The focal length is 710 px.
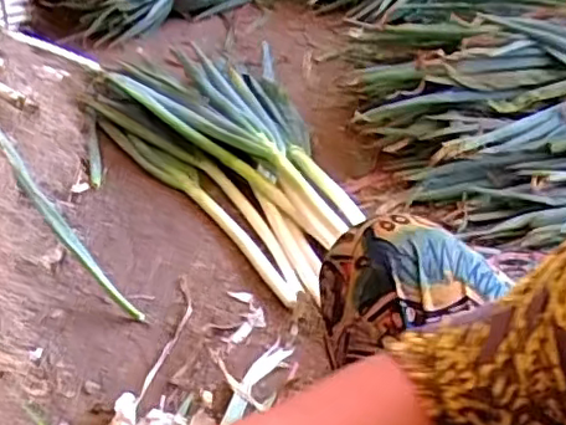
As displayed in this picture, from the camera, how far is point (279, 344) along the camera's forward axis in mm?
1060

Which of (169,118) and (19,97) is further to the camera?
(169,118)

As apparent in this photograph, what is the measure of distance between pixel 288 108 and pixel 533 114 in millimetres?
508

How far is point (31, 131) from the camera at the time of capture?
4.061 feet

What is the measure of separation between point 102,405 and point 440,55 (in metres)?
0.844

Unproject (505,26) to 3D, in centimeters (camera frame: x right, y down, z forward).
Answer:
(43.4, -36.1, 139.2)

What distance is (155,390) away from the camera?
3.281ft

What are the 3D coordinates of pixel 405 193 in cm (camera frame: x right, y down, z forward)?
(21.6, -3.4, 126.0)

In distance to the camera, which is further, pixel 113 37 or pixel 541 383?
pixel 113 37

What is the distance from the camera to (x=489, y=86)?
133.0cm

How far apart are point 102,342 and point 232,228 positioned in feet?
0.995

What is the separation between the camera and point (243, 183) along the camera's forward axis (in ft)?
4.280

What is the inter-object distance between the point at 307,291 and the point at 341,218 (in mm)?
150

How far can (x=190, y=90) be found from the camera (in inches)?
57.06

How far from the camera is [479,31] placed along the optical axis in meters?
1.372

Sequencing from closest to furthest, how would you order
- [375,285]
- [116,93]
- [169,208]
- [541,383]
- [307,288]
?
[541,383], [375,285], [307,288], [169,208], [116,93]

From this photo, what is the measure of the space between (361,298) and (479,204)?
0.691 meters

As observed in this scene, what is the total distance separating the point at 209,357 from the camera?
102.8cm

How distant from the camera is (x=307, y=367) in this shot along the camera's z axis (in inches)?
39.84

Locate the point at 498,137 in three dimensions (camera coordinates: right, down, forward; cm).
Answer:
(37.2, -13.0, 123.5)

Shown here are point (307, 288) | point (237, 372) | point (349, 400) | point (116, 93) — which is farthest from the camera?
point (116, 93)

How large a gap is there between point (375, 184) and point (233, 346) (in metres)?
0.455

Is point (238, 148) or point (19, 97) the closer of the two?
point (19, 97)
